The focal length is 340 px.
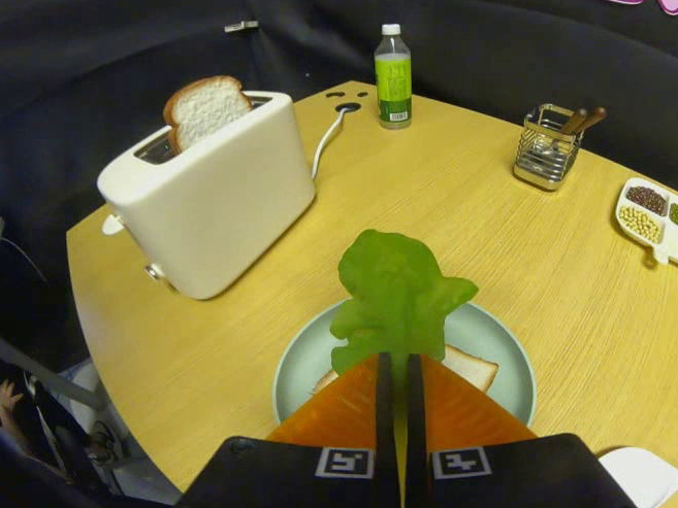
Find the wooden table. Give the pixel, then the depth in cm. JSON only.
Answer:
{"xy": [580, 316], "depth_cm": 26.8}

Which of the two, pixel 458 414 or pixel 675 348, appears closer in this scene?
pixel 458 414

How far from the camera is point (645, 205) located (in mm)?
315

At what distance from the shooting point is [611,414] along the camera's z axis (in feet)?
0.626

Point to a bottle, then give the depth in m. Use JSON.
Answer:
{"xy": [392, 78], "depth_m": 0.486}

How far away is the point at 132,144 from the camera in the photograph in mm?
792

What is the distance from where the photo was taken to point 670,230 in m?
0.275

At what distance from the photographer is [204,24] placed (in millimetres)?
690

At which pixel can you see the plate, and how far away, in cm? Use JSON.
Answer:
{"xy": [499, 334], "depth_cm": 24.9}

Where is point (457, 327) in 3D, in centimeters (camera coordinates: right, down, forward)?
(9.9, 7.4, 27.3)

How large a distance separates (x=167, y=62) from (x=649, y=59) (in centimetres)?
109.7

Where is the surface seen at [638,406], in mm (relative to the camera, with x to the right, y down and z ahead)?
(254, 172, 183)

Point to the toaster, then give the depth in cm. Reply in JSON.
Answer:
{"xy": [210, 198], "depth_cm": 29.1}

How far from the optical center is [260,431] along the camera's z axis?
0.255 metres

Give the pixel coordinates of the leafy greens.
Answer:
(395, 295)

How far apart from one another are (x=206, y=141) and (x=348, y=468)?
0.290 m

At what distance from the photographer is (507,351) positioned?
0.244m

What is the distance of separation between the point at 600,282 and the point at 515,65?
47.4cm

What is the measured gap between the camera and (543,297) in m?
0.295

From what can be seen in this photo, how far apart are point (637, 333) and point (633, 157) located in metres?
0.410

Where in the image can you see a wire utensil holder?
(549, 146)

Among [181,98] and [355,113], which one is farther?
[355,113]

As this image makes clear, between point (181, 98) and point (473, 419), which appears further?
point (181, 98)
